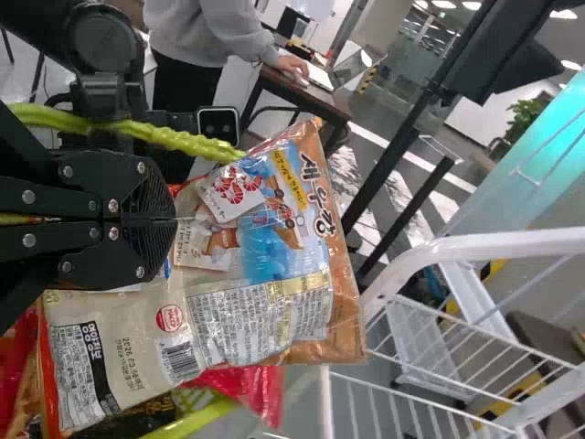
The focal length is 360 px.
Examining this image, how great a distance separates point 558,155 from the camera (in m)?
1.735

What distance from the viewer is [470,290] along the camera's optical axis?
5.618ft

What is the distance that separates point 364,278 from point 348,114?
1.339m

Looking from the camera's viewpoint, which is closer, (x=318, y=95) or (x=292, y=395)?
(x=292, y=395)

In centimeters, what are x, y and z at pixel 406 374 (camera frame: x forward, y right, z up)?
(163.2, 50.0, -71.8)

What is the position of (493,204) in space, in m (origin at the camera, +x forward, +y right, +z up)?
(2.049, 1.124, 0.074)

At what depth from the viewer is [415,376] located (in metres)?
1.650

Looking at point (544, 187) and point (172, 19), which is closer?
point (172, 19)

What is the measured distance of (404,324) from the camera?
75.72 inches

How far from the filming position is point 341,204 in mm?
3039

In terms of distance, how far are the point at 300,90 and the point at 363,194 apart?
1.113 meters

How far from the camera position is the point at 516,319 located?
110.4cm

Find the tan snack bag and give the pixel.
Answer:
(255, 247)

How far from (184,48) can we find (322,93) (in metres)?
0.520

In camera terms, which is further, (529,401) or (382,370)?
(382,370)

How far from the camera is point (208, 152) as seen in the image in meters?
0.286

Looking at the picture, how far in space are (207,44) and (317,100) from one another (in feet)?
1.506

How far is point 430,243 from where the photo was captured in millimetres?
286
